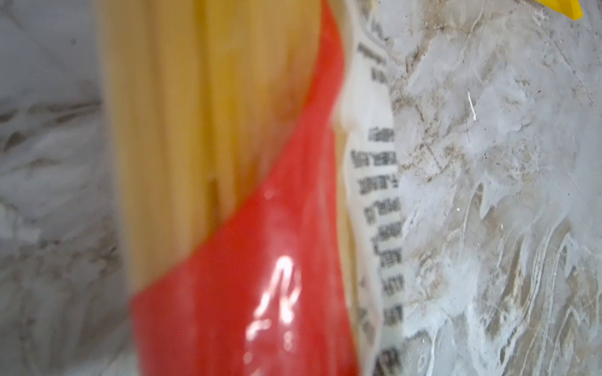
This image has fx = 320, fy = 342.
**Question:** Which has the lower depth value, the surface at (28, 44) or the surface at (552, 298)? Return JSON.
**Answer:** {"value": "surface at (28, 44)"}

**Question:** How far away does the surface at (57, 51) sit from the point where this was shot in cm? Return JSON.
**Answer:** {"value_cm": 12.0}

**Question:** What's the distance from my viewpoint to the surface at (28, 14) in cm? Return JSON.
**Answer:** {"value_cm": 11.6}

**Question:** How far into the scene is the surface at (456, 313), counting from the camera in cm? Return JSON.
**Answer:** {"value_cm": 20.0}

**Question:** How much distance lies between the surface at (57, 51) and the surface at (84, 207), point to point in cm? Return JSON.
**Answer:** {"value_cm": 5.8}

